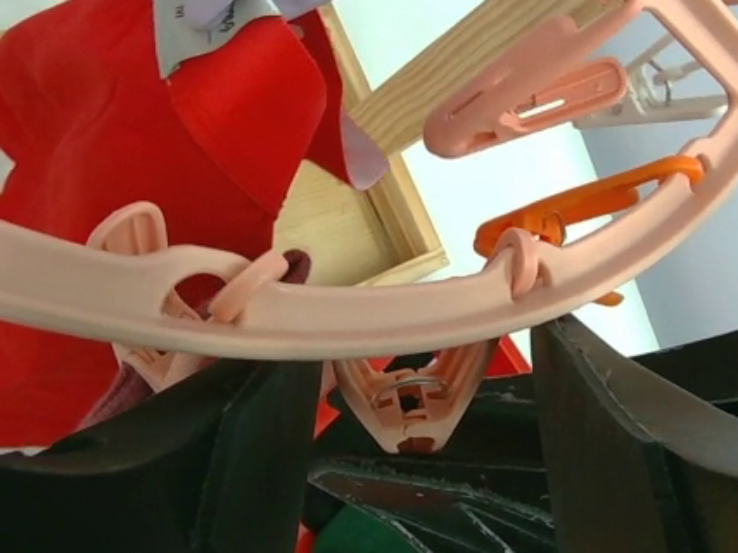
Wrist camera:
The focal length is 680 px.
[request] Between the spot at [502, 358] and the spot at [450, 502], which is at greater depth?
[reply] spot at [502, 358]
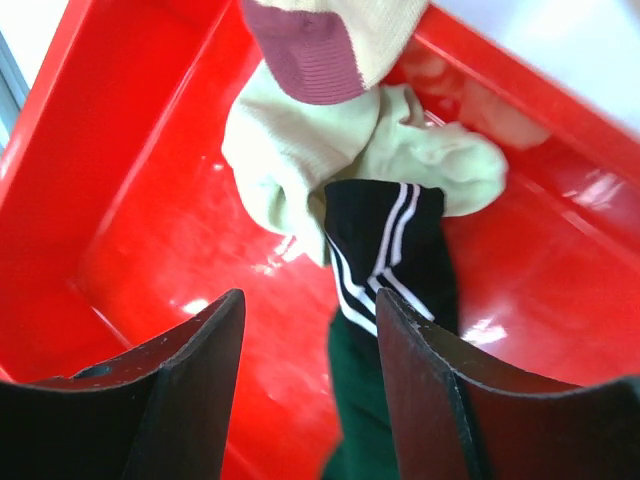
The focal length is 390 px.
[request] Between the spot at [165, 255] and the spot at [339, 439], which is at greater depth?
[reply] spot at [165, 255]
